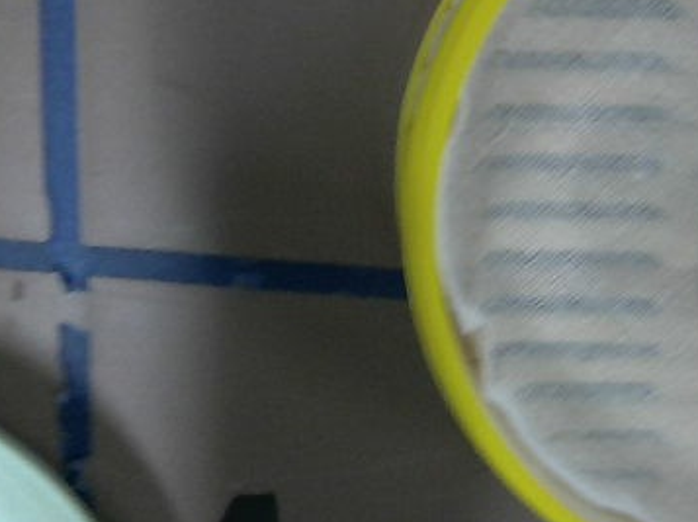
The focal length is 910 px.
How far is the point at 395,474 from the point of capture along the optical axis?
0.298m

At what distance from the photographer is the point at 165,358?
0.288 metres

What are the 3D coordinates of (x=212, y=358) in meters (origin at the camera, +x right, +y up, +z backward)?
(-0.042, -0.030, -0.288)

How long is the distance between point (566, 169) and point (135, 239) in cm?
12.8

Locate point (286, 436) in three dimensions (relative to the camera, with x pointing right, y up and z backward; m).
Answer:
(-0.019, -0.055, -0.295)

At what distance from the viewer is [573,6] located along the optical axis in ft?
0.739

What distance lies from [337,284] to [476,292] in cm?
5.0

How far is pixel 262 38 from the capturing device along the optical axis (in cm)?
25.9

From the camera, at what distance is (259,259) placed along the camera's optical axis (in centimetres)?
27.8

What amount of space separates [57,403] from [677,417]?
0.187m

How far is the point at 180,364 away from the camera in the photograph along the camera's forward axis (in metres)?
0.289

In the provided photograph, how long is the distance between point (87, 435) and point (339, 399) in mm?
79

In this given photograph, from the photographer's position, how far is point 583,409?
0.846 ft

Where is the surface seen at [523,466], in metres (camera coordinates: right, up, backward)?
(0.043, -0.051, -0.224)

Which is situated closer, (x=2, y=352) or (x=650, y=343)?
(x=650, y=343)

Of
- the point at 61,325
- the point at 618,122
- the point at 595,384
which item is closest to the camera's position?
the point at 618,122

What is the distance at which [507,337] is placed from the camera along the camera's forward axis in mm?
252

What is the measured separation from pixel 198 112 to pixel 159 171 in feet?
0.069

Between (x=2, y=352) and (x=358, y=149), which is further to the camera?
(x=2, y=352)

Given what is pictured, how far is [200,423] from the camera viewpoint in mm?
295

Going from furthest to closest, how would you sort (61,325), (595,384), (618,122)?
(61,325), (595,384), (618,122)

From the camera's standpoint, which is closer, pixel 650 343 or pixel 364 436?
pixel 650 343

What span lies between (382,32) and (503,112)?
47 millimetres
